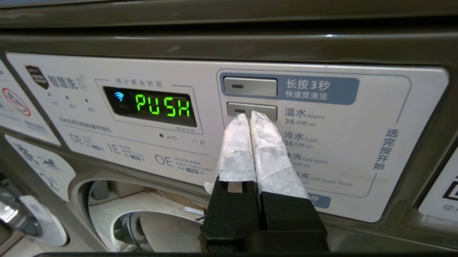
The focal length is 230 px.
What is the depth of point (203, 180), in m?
0.194
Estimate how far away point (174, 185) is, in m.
0.219
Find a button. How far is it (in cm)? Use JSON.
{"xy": [239, 86], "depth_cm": 12.8}
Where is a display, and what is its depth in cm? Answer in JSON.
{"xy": [155, 105], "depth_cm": 16.4}
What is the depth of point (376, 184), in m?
0.138
